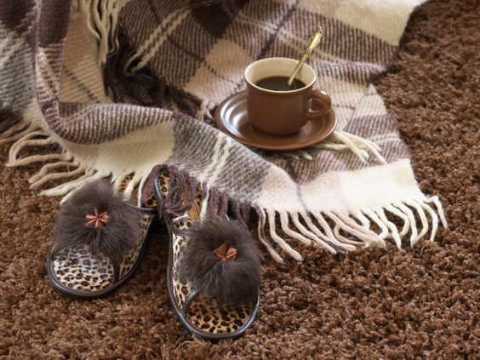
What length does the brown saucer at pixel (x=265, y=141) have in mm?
Roughly 150 mm
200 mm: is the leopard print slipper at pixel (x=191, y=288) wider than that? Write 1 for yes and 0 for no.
0
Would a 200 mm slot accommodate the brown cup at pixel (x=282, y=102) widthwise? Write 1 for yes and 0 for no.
1
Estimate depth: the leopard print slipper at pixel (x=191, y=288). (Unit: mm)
Roughly 954 mm
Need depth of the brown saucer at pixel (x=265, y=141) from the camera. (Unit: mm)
Roughly 1149 mm
